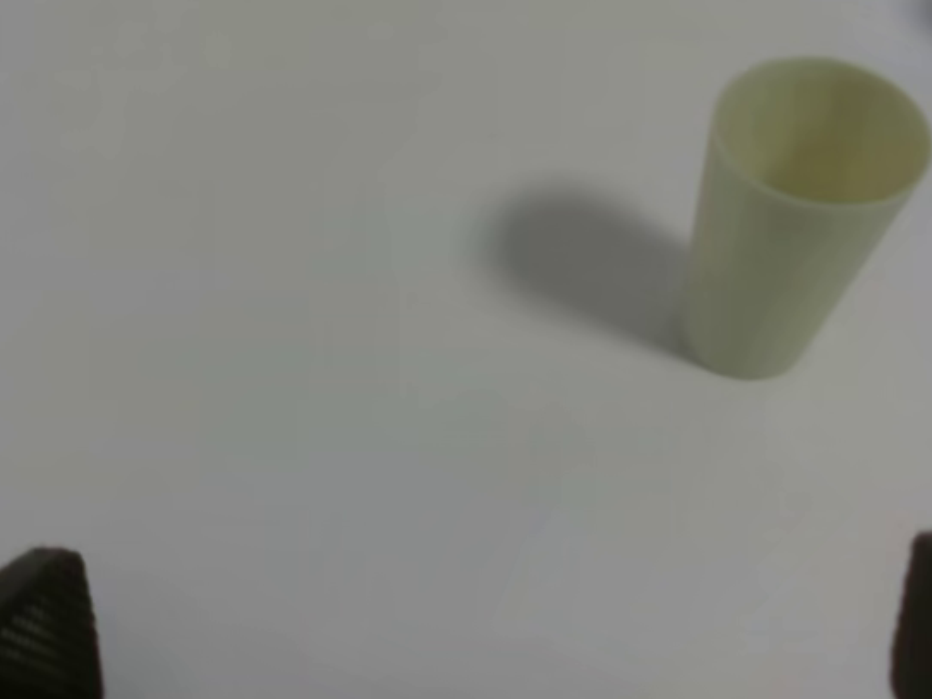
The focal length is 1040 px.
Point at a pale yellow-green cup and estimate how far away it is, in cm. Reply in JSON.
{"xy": [805, 218], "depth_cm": 30.1}
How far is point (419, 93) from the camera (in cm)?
47.2
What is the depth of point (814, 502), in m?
0.361
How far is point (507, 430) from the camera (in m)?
0.377
